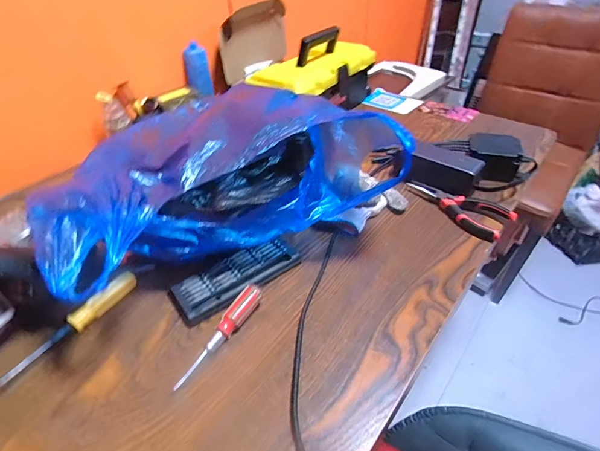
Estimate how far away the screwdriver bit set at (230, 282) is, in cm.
43.8
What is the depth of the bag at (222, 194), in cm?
47.1
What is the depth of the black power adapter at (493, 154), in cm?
56.9
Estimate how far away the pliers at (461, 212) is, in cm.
52.0
